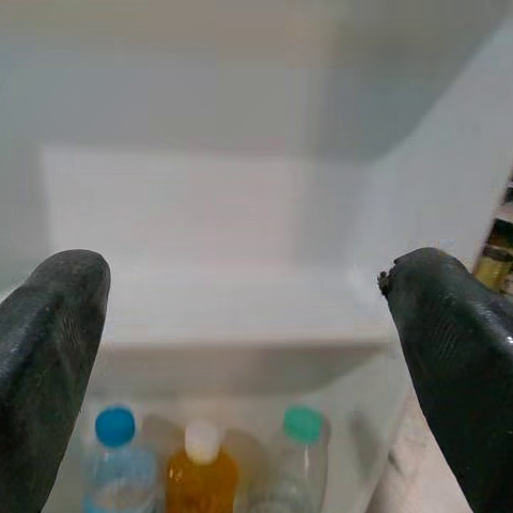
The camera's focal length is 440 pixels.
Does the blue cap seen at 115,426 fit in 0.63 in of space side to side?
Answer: no
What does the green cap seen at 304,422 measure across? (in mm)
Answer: 29 mm
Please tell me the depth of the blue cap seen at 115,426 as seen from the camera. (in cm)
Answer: 31.2 cm
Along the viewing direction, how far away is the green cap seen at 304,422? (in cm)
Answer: 33.7 cm
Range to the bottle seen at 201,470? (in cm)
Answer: 33.6 cm
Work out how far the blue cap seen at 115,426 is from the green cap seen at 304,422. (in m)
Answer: 0.143 m
